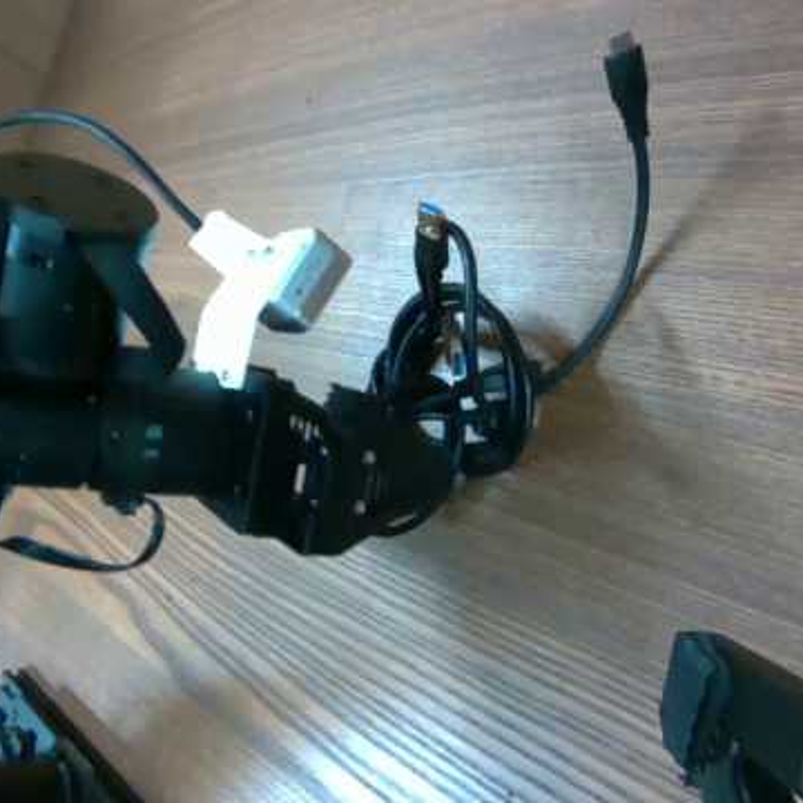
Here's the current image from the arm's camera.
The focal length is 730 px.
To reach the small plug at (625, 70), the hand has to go right.
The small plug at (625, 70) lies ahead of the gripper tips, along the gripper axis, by 0.268 m.
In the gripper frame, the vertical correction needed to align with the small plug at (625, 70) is 0.072 m up.
